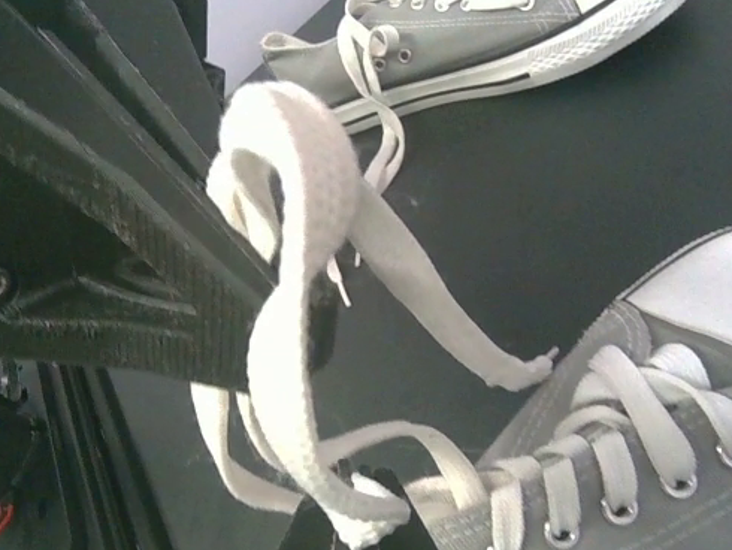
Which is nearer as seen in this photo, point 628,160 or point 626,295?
point 626,295

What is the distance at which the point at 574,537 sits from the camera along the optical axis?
144mm

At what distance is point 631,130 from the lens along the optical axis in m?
0.294

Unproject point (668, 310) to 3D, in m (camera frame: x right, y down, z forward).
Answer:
(0.094, 0.011, 0.184)

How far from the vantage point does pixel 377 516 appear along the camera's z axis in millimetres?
70

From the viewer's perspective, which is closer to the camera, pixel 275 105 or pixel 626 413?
pixel 275 105

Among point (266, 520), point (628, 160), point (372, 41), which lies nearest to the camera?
point (266, 520)

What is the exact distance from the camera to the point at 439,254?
30.6 centimetres

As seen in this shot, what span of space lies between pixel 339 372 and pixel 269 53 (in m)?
0.228

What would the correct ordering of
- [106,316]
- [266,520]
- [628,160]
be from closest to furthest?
[106,316]
[266,520]
[628,160]

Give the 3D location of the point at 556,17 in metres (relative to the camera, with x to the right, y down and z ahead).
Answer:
(0.100, -0.135, 0.315)

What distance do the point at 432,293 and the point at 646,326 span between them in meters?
0.110

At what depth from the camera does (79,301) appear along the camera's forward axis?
107 mm

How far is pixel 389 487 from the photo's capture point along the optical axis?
0.081 m

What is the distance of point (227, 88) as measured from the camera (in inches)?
23.46

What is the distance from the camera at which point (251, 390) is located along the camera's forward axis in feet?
0.256

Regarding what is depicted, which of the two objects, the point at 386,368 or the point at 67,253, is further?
the point at 386,368

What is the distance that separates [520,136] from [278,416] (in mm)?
291

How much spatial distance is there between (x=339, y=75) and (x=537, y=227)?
16.9 centimetres

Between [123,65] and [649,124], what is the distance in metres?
0.266

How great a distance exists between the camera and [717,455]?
0.148m

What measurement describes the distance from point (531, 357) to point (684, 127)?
13.5cm

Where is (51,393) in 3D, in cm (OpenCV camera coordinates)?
(-21.5, 8.1, 38.5)
